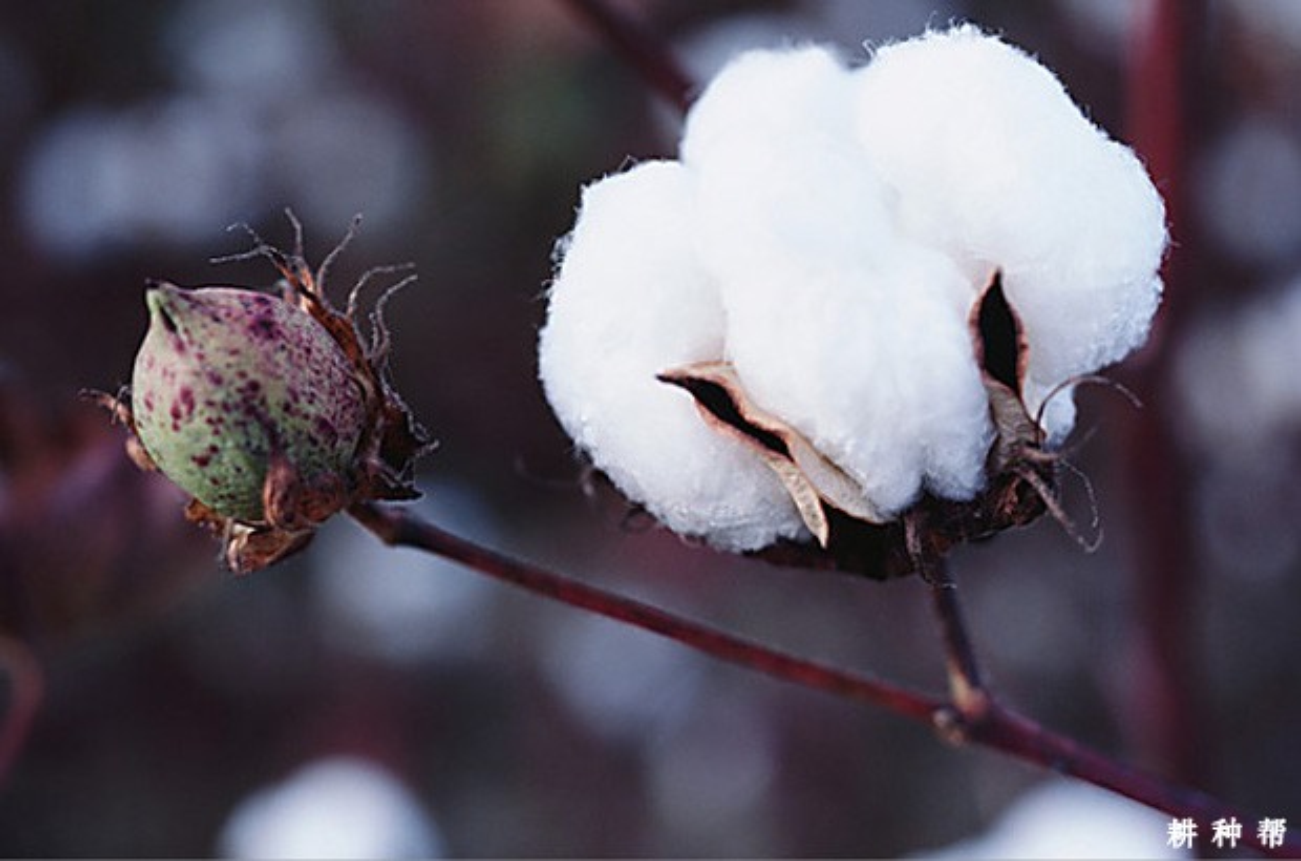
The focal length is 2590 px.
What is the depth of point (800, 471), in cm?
29.7
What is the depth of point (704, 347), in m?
0.304
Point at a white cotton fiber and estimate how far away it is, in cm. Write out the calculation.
Position in the image: (846, 276)
Endpoints: (552, 402), (1132, 154)
Size in the image = √((1132 − 552)² + (402 − 154)²) = 631 px
Physical size ≈ 7.3 cm
Depth = focal length × physical size / size in the image = 2590 × 7.3 / 631 = 30.0 cm
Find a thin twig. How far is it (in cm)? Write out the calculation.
Position in the image: (643, 614)
Endpoints: (349, 509), (932, 715)
Size in the image = √((932 − 349)² + (715 − 509)²) = 618 px
Physical size ≈ 7.8 cm
Depth = focal length × physical size / size in the image = 2590 × 7.8 / 618 = 32.7 cm
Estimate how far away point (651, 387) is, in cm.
30.3
